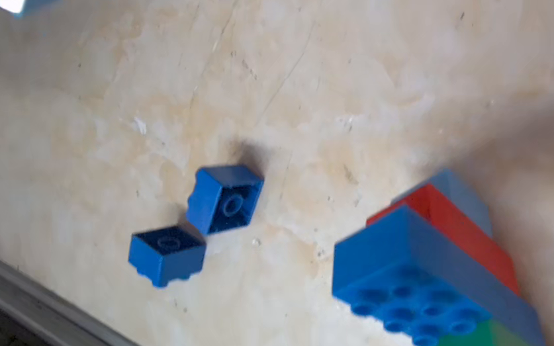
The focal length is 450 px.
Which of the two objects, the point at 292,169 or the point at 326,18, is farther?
the point at 292,169

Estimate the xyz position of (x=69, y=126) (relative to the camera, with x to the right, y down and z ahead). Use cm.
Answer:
(-15.9, -3.5, 41.9)

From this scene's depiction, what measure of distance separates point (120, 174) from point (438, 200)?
280mm

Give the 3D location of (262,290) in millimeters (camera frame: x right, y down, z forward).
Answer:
(-6, 68, 286)

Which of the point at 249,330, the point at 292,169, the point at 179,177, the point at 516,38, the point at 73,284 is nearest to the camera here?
the point at 516,38

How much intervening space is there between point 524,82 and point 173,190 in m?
0.243

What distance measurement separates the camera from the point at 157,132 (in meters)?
0.345

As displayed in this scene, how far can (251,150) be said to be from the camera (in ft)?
0.937

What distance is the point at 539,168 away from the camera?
0.171 meters

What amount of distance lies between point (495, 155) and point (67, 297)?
391 millimetres

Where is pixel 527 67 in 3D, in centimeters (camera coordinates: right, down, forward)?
(10.7, -4.3, 17.2)

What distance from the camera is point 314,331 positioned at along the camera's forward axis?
260 mm

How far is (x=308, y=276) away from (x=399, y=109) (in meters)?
0.106

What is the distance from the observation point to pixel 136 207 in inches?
14.46

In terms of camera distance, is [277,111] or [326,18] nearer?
[326,18]

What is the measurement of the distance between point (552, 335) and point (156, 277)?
230 mm

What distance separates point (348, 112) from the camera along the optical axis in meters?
0.236

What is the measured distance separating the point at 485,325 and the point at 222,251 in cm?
19.8

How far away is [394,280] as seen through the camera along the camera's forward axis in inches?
5.21

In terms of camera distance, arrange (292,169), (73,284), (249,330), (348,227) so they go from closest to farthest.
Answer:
(348,227)
(292,169)
(249,330)
(73,284)

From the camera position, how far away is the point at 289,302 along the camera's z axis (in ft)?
0.893

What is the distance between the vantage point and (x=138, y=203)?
1.199 ft

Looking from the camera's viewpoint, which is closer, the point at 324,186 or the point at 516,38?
the point at 516,38
